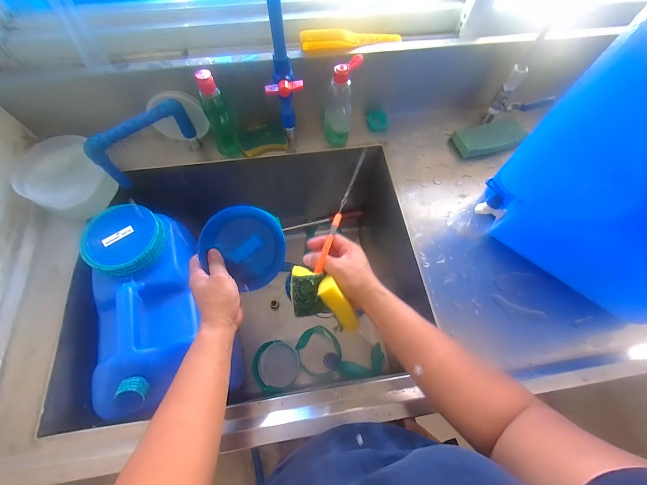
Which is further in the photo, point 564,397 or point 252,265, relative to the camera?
point 564,397

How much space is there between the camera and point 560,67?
504 millimetres

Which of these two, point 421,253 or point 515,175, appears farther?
point 421,253

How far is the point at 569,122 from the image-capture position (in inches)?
13.81

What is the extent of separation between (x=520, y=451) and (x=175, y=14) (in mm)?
807

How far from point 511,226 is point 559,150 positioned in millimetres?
146

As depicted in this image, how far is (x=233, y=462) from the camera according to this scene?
1020mm

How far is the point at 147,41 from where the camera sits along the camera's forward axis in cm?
54.3

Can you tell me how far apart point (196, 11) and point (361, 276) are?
1.904 ft

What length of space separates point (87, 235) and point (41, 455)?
303 mm

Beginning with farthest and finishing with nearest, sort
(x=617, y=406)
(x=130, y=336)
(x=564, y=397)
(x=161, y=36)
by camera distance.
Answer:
(x=564, y=397) → (x=617, y=406) → (x=161, y=36) → (x=130, y=336)

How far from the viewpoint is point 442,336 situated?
36.2 cm

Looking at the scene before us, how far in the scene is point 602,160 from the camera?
0.33m

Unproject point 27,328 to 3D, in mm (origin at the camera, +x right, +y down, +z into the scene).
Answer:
(-474, 137, 463)

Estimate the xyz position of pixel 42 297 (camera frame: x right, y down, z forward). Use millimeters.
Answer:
(-465, 92, 479)

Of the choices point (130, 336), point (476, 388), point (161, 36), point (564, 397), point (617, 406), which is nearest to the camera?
point (476, 388)

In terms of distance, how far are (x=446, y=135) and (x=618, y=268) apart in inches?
16.03

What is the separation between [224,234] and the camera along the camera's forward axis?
438 mm

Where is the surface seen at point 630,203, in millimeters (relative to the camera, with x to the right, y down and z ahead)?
(350, -44, 330)

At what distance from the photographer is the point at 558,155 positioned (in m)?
0.38

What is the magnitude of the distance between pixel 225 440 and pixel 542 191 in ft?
1.99

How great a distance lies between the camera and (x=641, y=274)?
1.226 feet
